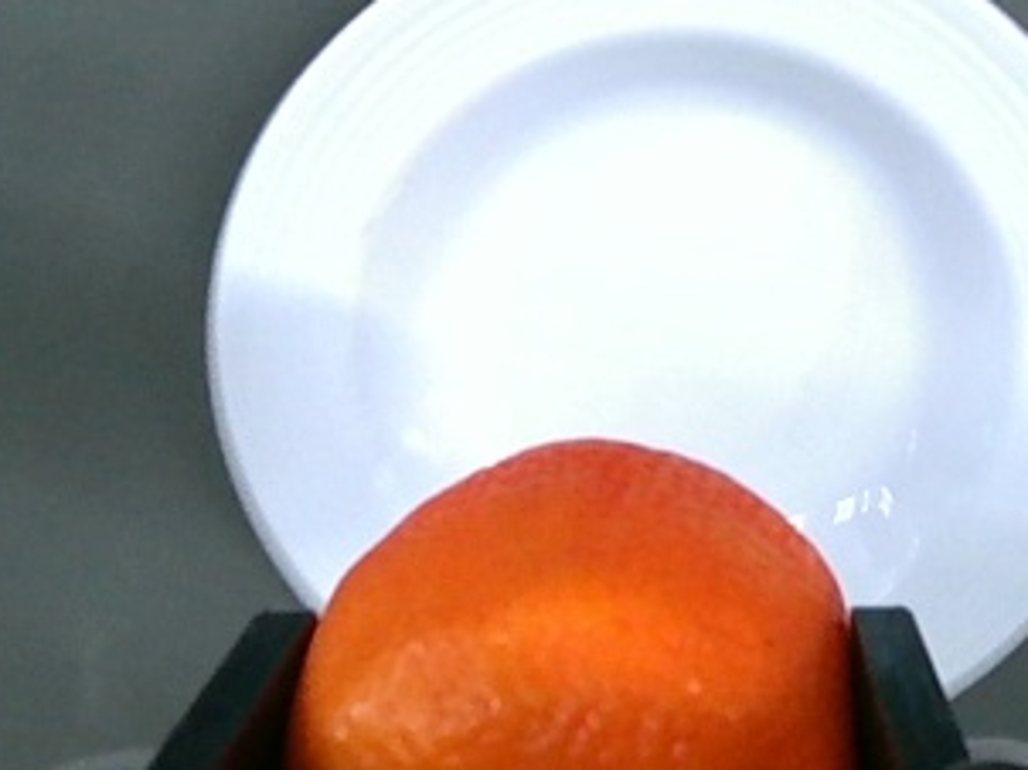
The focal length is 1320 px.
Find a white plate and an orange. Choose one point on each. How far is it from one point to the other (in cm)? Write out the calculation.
White plate: pixel (696, 175), depth ~ 31.7 cm
Orange: pixel (573, 758), depth ~ 12.8 cm
Difference across the image ~ 6.6 cm
Depth difference = 31.7 - 12.8 = 18.9 cm
Straight-line distance = sqrt(difference across the image**2 + depth difference**2) = sqrt(6.6**2 + 18.9**2) = 20.0 cm
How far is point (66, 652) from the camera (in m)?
0.364
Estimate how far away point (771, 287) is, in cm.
32.4
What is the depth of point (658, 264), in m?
0.323
